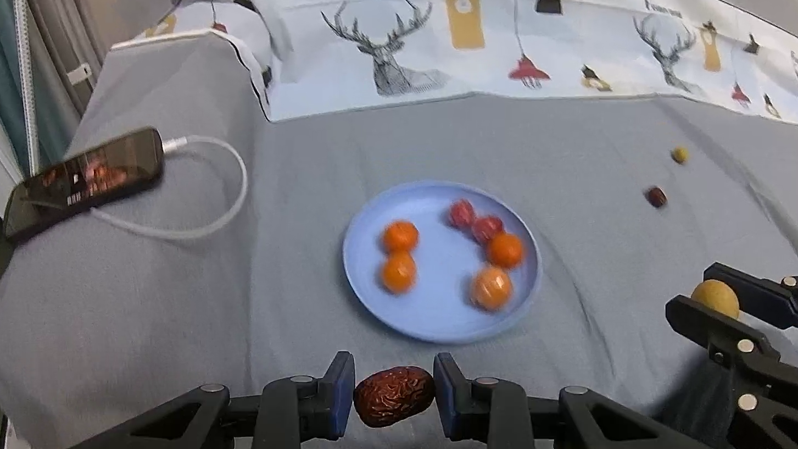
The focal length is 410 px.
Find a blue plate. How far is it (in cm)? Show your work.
Position in the image: (364, 248)
Opposite edges: (344, 236), (537, 288)
Size in the image = √((537 - 344)² + (288 - 236)²) = 200 px
Real size ≈ 19.6 cm
Distance = focal length × real size / size in the image = 410 × 19.6 / 200 = 40.2 cm
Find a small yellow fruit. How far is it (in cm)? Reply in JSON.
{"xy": [680, 155], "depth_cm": 51.6}
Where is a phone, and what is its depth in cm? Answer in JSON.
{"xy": [84, 182], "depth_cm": 25.5}
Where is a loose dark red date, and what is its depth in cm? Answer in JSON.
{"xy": [656, 196], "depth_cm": 46.5}
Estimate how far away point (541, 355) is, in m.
0.354
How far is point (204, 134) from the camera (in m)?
0.347
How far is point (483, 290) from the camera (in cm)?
36.7
